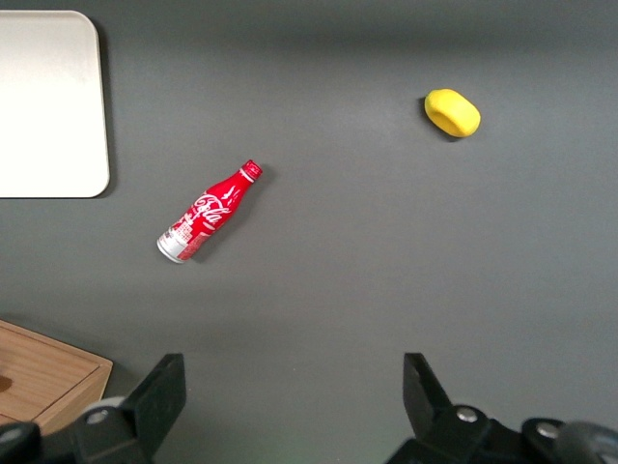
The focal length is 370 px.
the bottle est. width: 2 in
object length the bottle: 7 in
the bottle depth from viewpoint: 21 in
